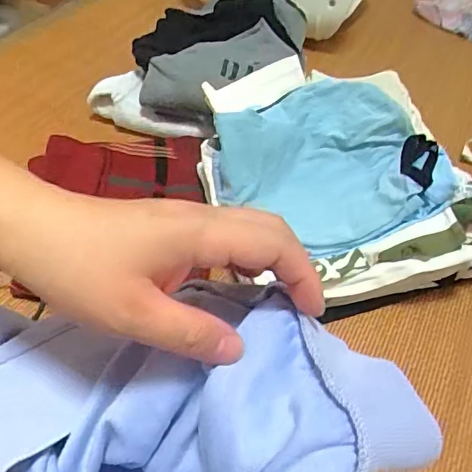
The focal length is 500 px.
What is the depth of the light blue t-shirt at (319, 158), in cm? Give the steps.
Edge pixels: (213, 168), (453, 168)
Real span ≈ 28.8 cm
Apparent span = 453 - 213 = 240 px
Distance = focal length × real span / apparent span = 500 × 28.8 / 240 = 60.0 cm
